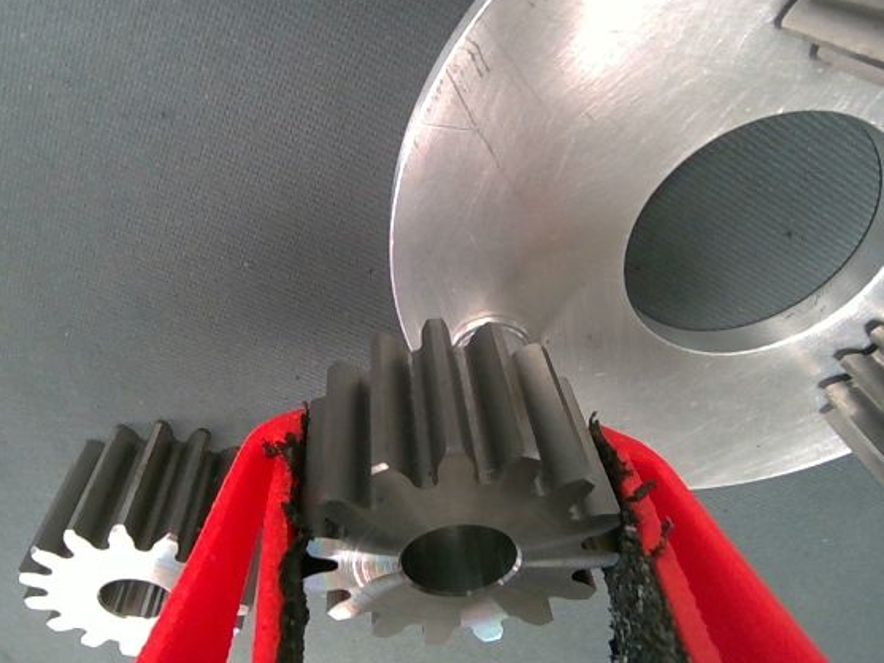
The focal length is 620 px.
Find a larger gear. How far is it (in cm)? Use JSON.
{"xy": [462, 508], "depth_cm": 7.5}
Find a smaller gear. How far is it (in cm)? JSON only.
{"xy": [102, 567], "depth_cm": 13.0}
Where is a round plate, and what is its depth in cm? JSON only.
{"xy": [624, 43], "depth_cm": 9.5}
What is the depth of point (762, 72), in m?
0.097
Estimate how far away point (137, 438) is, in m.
0.151
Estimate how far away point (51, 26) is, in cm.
9.9
